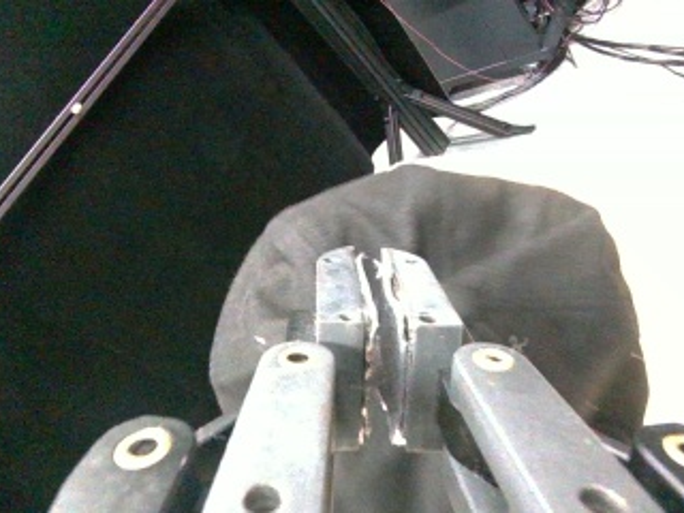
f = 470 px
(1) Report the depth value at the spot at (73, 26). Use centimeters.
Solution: It's roughly 104.8 centimeters from the lens.
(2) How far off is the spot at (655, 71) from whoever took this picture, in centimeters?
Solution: It's roughly 135.4 centimeters from the lens.
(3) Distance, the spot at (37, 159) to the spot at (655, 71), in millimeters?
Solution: Approximately 1651 millimeters.
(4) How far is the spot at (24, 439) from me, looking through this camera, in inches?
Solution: Looks like 42.3 inches.
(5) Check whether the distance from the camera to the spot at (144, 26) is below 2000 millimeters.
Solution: Yes
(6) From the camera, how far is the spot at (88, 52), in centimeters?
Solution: 106.9 centimeters from the camera.
